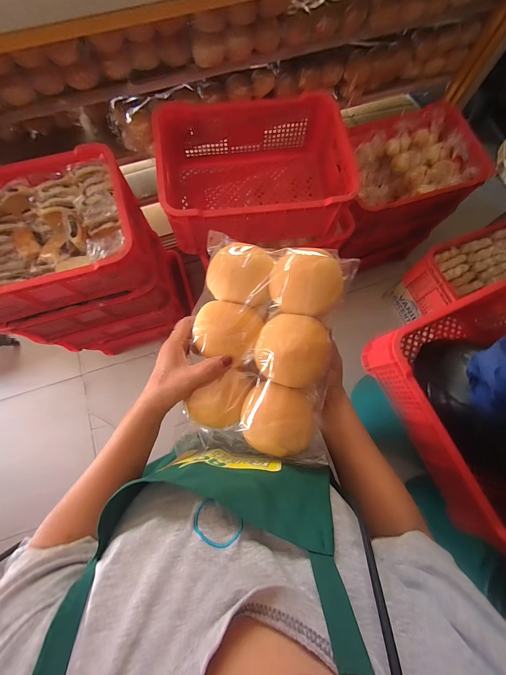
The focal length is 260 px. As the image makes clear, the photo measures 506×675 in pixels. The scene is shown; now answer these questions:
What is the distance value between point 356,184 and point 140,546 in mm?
826

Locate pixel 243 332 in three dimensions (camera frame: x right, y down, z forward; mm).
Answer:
(-11, -6, 309)

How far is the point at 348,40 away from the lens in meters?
0.783

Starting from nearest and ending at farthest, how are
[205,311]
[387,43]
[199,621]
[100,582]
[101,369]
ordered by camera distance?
[199,621] → [100,582] → [205,311] → [387,43] → [101,369]

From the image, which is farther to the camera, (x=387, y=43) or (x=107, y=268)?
(x=387, y=43)

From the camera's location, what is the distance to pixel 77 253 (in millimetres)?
702

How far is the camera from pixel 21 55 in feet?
2.066

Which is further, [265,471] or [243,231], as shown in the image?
[243,231]

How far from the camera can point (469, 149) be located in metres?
1.005

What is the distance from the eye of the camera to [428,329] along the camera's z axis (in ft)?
2.540

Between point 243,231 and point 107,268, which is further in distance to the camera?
point 243,231

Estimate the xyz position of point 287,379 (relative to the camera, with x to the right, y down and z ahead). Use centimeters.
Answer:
(3.9, 4.7, 29.2)

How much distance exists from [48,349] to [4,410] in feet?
1.089

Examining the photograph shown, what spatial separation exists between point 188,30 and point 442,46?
894mm

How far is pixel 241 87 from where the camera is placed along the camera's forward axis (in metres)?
0.833

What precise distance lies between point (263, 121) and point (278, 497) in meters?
0.997

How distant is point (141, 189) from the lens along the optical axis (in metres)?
1.074

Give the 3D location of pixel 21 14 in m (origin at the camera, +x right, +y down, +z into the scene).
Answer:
(-0.514, -0.718, 0.576)

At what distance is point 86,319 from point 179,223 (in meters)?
0.486

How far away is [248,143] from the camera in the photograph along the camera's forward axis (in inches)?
33.60

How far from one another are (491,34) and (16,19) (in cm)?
139.7

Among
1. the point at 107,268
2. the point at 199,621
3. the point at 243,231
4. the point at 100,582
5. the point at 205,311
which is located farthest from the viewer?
the point at 243,231

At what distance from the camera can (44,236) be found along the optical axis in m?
0.747
